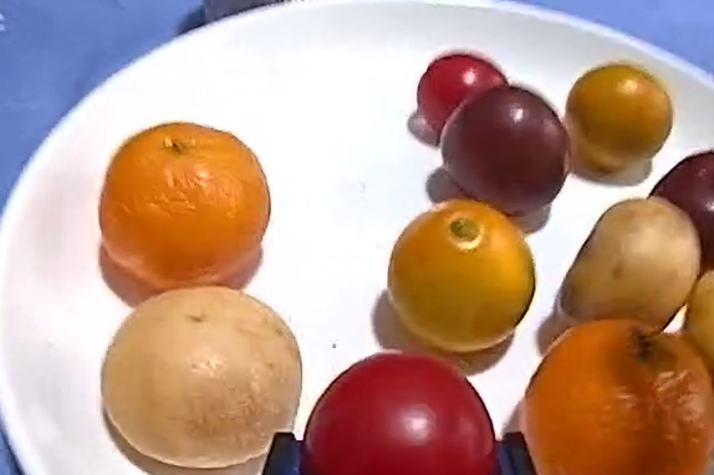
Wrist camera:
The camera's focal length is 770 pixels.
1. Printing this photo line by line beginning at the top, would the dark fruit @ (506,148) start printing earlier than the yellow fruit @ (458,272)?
Yes
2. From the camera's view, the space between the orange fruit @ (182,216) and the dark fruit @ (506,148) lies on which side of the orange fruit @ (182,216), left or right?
Right
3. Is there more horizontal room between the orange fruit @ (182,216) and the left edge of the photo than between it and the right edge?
No
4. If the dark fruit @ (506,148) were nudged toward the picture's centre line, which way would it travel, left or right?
Left
